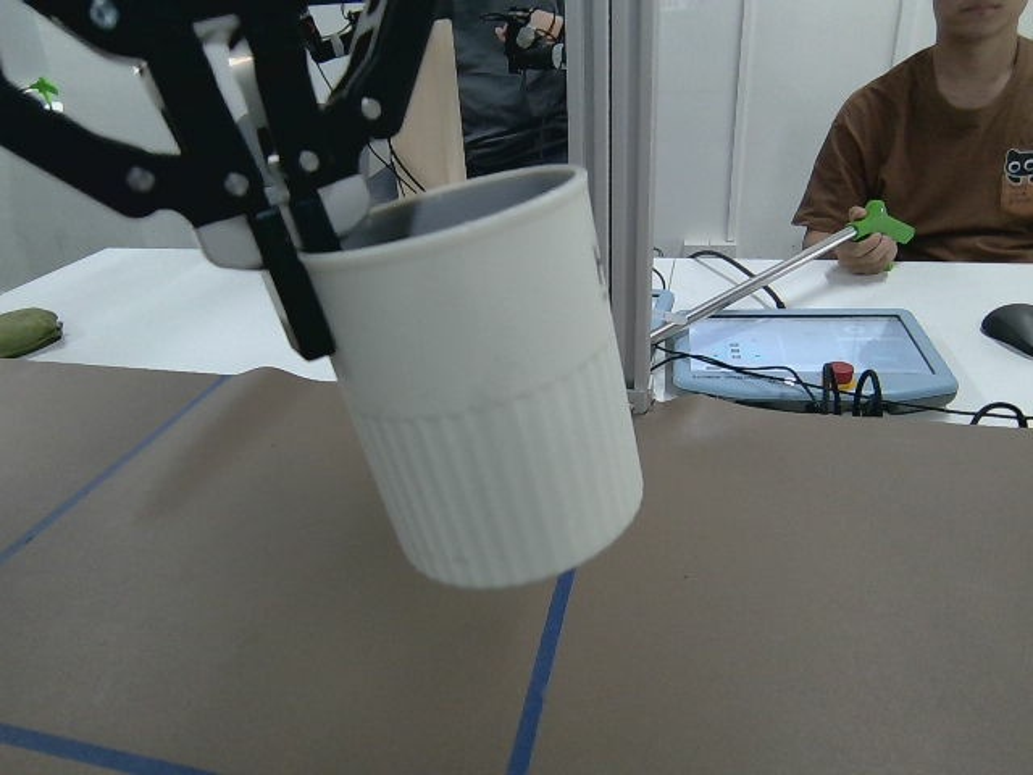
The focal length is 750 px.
Q1. To push the mouse near <1009, 323> closer to the cup near <475, 362>, which way in the camera image should the gripper shove it, right or left?
A1. left

Q2. If you set aside whichever of the tablet near <888, 343> and the cup near <475, 362> is farther from the camera, is the tablet near <888, 343> what remains?
A2. no

Q3. The arm sets a ruler down so it separates the tablet near <888, 343> from the cup near <475, 362>. Which side of the ruler is the tablet near <888, 343> on in the image, right or left?
A3. right

Q4. Pulled directly away from the camera, would the cup near <475, 362> lead the way ahead of the mouse near <1009, 323>?
A4. no

